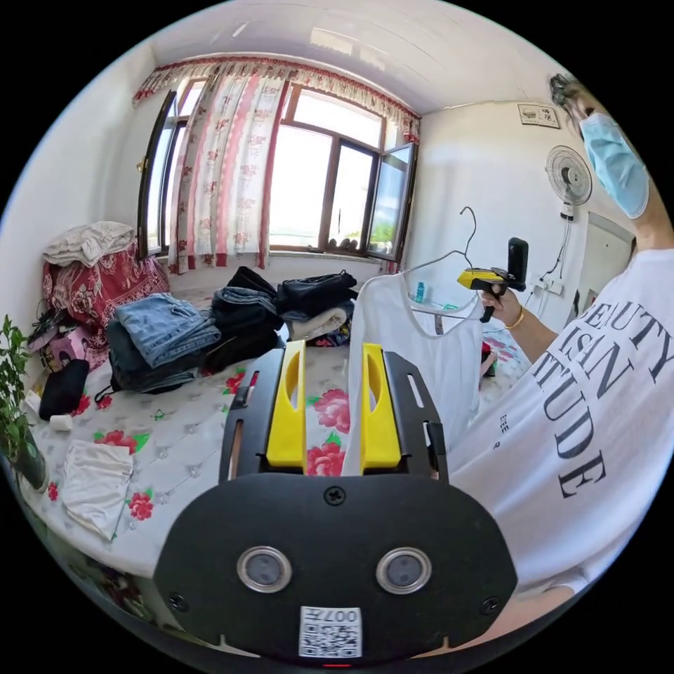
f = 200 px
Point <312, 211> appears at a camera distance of 218.2 cm.
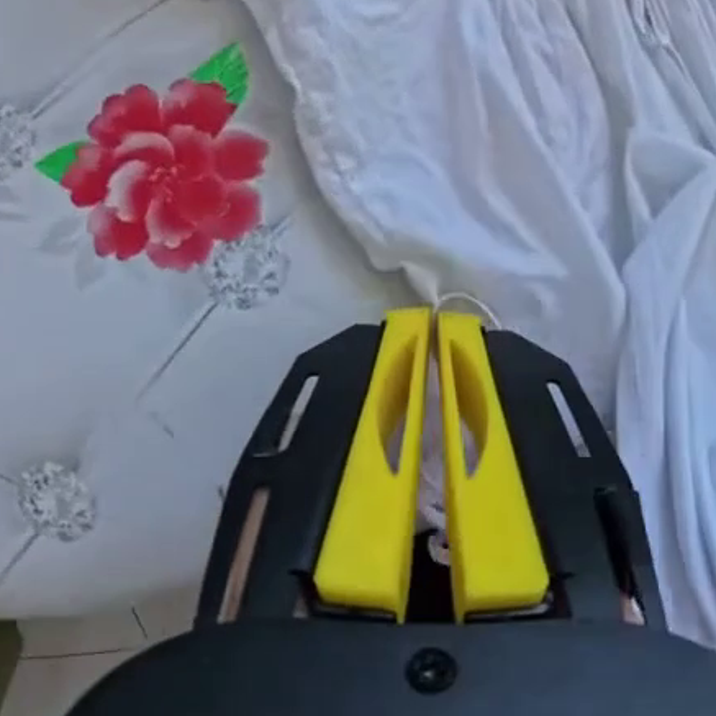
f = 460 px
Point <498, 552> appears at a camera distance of 6.7 cm.
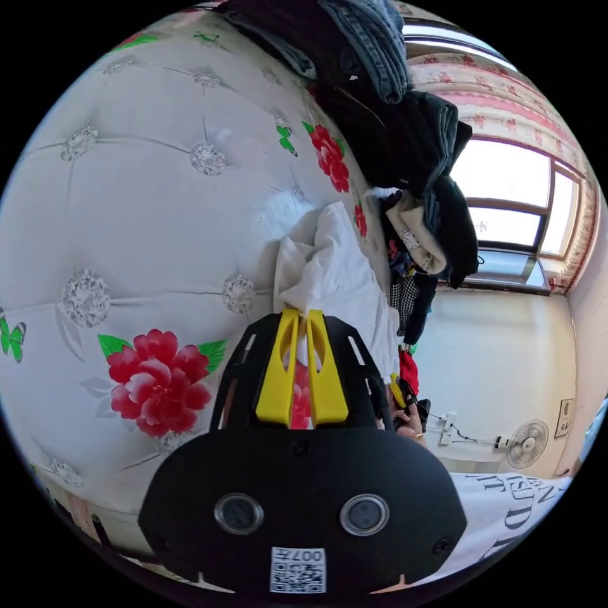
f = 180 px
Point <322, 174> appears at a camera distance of 27.5 cm.
